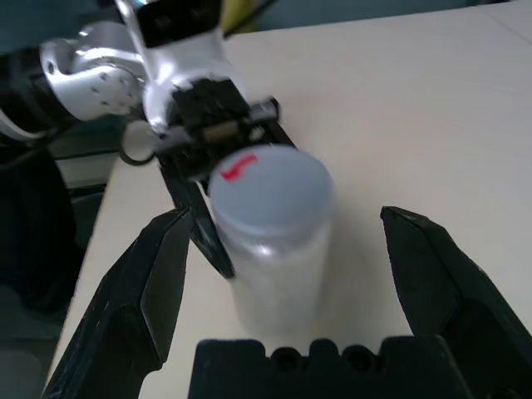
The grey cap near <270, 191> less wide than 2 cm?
no

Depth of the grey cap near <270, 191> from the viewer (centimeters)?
12.9 cm

